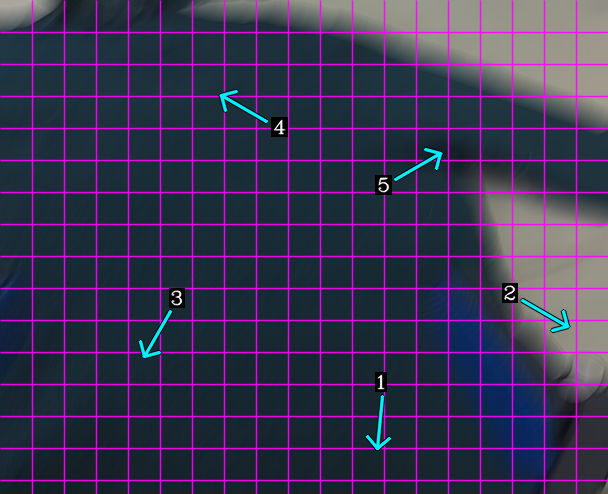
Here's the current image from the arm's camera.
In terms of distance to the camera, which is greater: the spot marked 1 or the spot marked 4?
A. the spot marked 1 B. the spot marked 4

B

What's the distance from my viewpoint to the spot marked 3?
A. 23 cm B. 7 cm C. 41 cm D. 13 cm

A

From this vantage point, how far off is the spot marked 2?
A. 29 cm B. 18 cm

A

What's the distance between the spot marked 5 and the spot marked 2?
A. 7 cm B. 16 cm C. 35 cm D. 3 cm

B

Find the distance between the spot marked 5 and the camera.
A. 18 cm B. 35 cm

B

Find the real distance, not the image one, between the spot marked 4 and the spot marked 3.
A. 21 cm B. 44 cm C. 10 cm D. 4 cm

A

